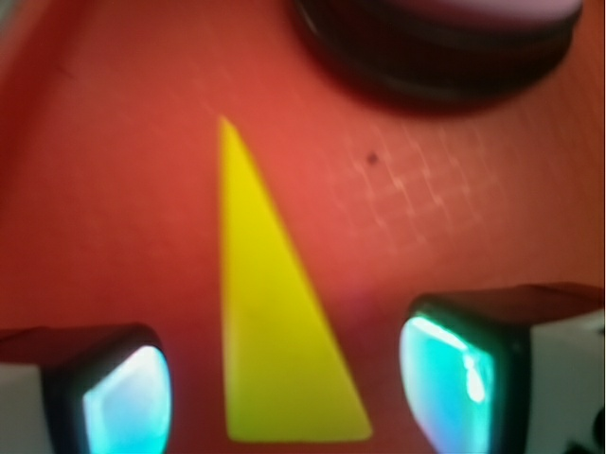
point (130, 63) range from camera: 9.5 cm
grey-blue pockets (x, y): no grey-blue pockets in view
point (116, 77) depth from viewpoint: 9.5 cm
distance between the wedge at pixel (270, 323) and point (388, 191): 5.1 cm
